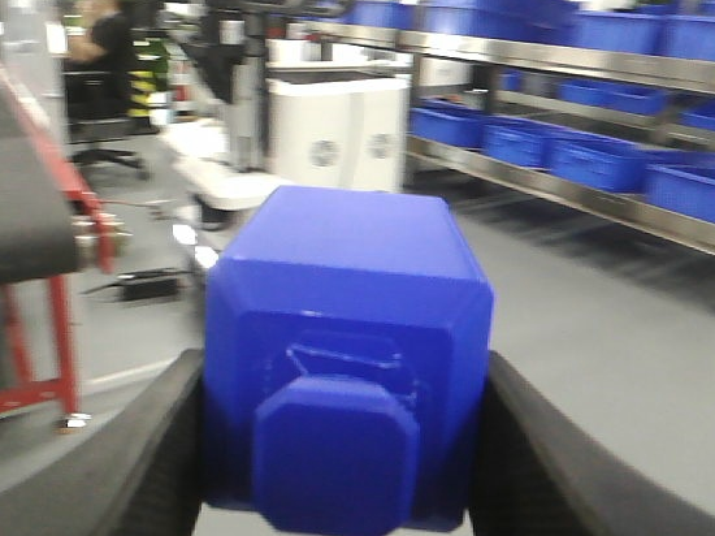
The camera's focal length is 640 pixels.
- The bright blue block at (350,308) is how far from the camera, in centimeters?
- About 10.2 cm.
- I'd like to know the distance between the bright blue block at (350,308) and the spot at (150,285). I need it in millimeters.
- About 2514 mm.
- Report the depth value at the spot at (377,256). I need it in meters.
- About 0.114 m.
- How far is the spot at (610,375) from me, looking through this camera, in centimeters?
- About 209.6 cm.
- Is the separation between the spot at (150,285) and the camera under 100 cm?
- Nope.
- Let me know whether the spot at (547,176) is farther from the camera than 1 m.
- Yep.
